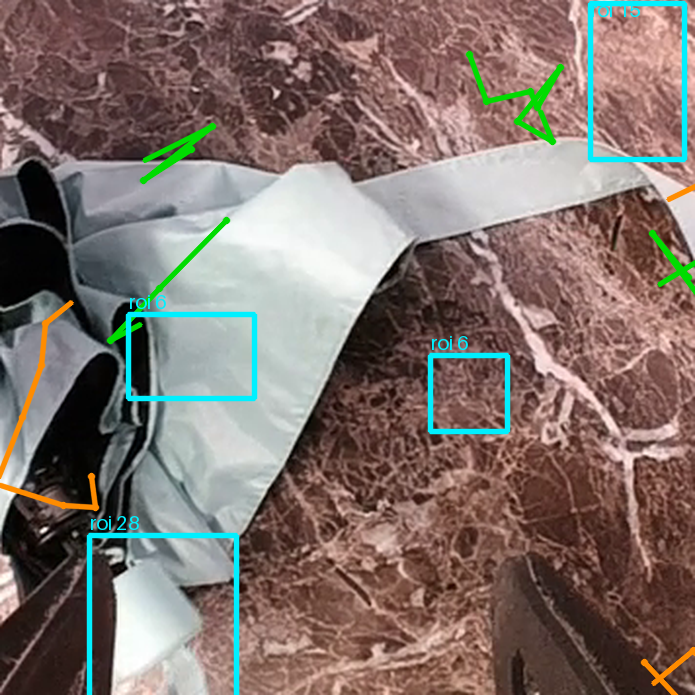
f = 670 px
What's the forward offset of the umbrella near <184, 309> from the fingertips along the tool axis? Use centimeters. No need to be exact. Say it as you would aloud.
eleven centimetres
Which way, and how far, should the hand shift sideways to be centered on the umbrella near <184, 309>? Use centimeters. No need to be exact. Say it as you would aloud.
four centimetres to the left
